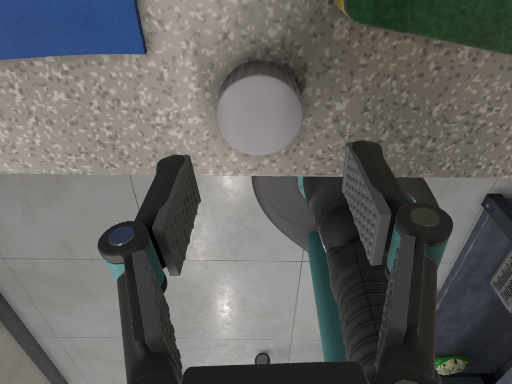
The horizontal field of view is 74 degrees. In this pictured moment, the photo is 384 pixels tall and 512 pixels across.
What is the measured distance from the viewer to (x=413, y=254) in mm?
88

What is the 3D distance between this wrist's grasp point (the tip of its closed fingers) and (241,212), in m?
1.310

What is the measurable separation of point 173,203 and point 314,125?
109mm

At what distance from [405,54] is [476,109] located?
2.19 inches

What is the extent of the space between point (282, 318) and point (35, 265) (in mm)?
1313

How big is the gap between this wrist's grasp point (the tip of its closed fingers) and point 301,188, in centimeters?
68.7

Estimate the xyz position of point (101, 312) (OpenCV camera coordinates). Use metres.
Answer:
(-0.871, 0.679, 1.907)

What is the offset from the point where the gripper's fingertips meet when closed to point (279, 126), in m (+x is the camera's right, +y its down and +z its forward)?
(0.007, -0.031, 0.036)

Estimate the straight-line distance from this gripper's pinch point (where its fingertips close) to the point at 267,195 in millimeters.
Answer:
701

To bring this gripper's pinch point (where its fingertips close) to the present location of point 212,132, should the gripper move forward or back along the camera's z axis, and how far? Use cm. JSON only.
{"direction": "forward", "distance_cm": 6.3}

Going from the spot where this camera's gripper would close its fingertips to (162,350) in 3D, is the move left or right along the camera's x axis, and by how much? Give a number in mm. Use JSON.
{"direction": "left", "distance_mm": 27}

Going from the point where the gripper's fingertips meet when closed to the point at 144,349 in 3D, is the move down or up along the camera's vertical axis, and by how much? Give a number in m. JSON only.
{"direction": "down", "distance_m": 0.038}

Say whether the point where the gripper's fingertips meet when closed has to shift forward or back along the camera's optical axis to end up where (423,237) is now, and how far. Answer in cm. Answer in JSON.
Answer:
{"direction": "back", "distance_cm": 4.5}

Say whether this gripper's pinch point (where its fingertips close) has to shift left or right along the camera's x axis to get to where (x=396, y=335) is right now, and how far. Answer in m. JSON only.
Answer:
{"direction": "right", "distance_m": 0.025}

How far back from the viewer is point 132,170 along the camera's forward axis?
0.216 meters

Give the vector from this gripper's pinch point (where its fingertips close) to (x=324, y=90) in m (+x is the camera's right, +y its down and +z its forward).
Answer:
(0.032, -0.053, 0.047)

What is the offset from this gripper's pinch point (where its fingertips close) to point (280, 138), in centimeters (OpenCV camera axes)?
(0.7, -2.6, 4.0)

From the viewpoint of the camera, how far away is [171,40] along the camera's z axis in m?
0.168

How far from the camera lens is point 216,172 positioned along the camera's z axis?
217 mm

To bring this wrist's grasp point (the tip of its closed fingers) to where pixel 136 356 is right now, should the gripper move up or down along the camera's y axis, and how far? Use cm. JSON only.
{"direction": "down", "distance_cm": 4.0}
